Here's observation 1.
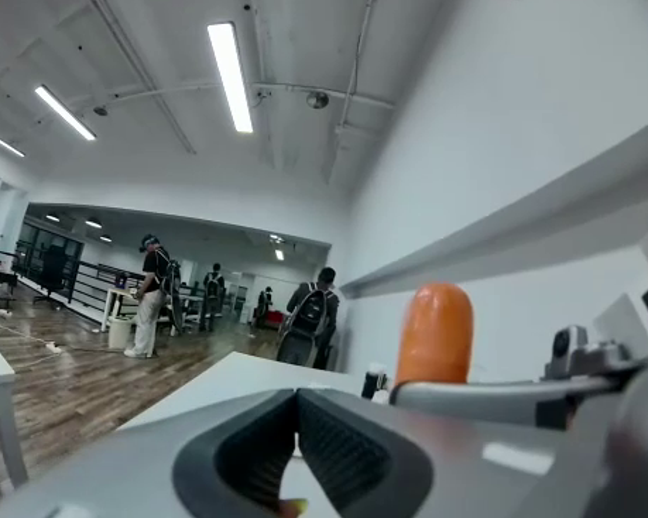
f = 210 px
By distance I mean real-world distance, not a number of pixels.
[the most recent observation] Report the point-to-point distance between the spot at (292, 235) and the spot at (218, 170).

~1.66 m

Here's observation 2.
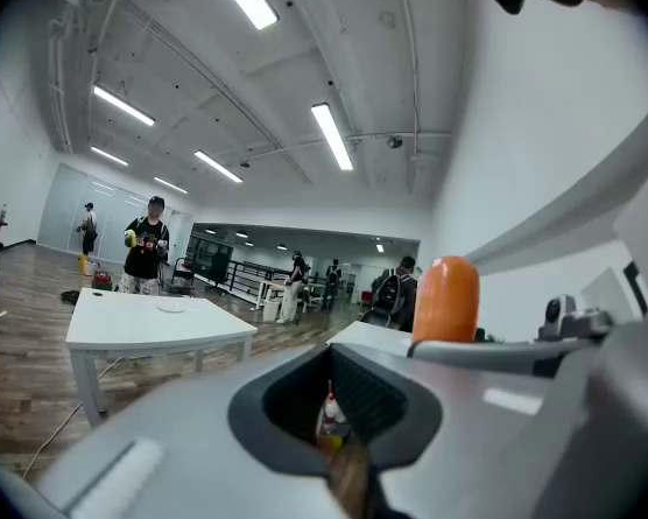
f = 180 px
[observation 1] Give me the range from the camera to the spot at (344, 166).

~2.88 m

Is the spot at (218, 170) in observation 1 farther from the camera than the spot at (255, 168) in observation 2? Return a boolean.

false

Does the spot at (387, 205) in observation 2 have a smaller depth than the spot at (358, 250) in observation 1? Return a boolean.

false

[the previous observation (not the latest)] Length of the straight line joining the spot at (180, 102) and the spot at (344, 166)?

~2.32 m

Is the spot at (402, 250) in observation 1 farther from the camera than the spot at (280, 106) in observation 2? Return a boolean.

false

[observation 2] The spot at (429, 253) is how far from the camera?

~2.85 m

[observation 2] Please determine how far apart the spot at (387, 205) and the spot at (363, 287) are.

~2.52 m

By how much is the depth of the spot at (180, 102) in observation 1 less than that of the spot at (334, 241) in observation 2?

3.04 m

